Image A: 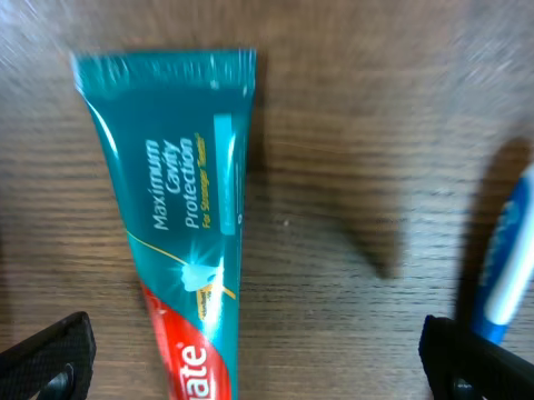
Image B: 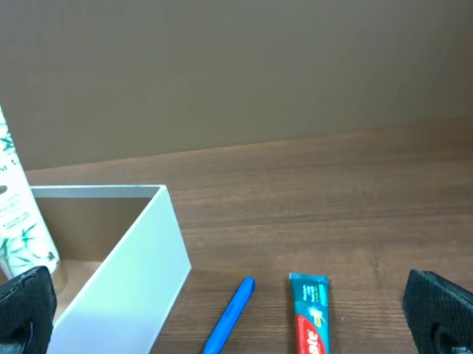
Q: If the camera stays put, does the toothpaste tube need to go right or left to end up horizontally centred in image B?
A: left
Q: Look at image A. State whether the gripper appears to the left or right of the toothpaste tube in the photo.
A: right
